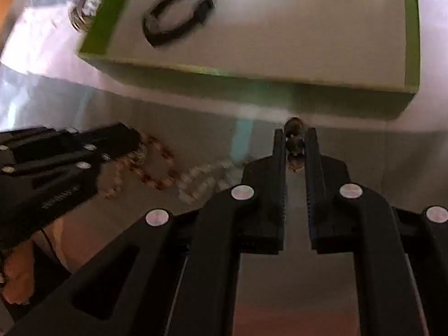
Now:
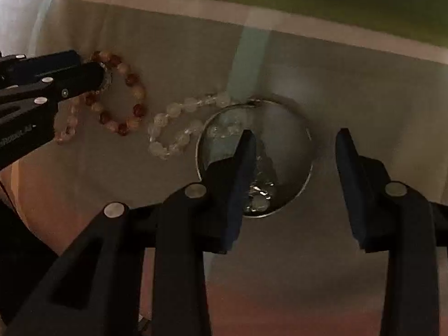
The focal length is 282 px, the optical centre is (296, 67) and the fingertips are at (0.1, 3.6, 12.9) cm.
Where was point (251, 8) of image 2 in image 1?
[241, 105]
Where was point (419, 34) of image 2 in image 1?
[348, 112]
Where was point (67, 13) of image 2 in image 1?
[108, 103]
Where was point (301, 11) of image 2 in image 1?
[273, 105]
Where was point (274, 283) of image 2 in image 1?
[266, 286]
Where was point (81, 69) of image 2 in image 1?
[117, 138]
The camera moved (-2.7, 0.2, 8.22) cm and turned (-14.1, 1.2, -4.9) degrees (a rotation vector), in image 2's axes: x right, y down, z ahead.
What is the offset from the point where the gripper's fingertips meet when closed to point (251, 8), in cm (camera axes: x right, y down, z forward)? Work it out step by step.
In image 1: (241, 105)
Lens distortion: too large to triangulate
Estimated depth ≈ 14.8 cm
Right of the camera = (x - centre x) × depth / focal length = (251 - 296) × 14.8 / 282 = -2.4 cm
Down from the camera = (y - centre y) × depth / focal length = (8 - 67) × 14.8 / 282 = -3.1 cm
From the fingertips = (right, down, depth) - fingertips = (-2.4, -3.1, 14.8) - (0.1, 3.6, 12.9) = (-2.5, -6.7, 1.9) cm
Is that point where the fingertips would close? no
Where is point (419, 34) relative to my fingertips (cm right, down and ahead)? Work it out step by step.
In image 1: (348, 112)
Lens distortion: too large to triangulate
Estimated depth ≈ 12.6 cm
Right of the camera ≈ 5.9 cm
Down from the camera ≈ -1.6 cm
From the fingertips = (right, down, depth) - fingertips = (5.9, -1.6, 12.6) - (0.1, 3.6, 12.9) = (5.8, -5.2, -0.3) cm
Is that point where the fingertips would close? no
